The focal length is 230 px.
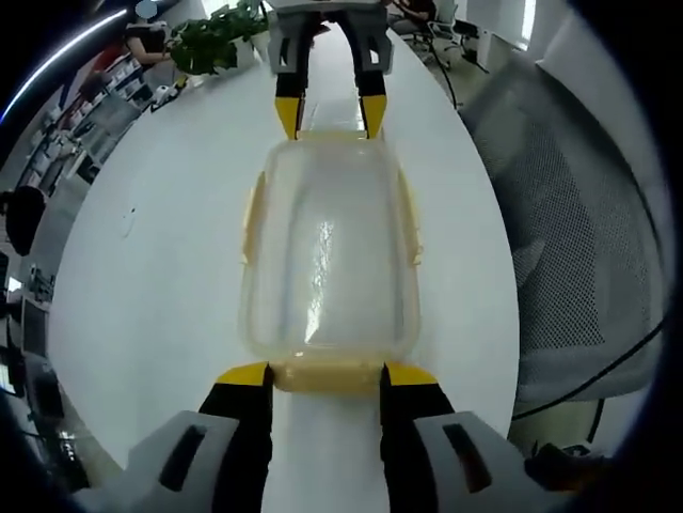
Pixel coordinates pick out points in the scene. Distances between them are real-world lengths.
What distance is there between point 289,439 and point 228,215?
10.11 inches

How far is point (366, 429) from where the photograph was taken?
0.153m

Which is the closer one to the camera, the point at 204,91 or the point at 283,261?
the point at 283,261

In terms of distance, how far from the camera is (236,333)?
0.198 meters

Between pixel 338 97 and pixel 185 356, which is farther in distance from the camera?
pixel 338 97

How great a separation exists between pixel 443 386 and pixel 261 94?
1.921 ft

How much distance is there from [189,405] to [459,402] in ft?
0.906

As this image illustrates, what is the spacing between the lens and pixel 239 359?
188 millimetres

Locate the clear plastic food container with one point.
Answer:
(329,262)

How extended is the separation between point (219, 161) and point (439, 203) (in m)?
0.323

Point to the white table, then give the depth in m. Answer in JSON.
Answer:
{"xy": [149, 289], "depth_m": 0.233}

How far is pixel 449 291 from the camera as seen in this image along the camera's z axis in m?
0.189

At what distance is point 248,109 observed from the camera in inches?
14.28

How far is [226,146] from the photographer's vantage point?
31.6cm

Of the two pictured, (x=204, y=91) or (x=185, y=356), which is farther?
(x=204, y=91)

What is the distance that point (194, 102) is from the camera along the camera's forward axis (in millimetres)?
476

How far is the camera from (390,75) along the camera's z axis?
0.361m

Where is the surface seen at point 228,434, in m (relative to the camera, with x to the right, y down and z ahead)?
(-0.033, 0.054, 0.048)

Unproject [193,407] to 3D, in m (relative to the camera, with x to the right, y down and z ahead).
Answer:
(-0.158, 0.164, 0.170)
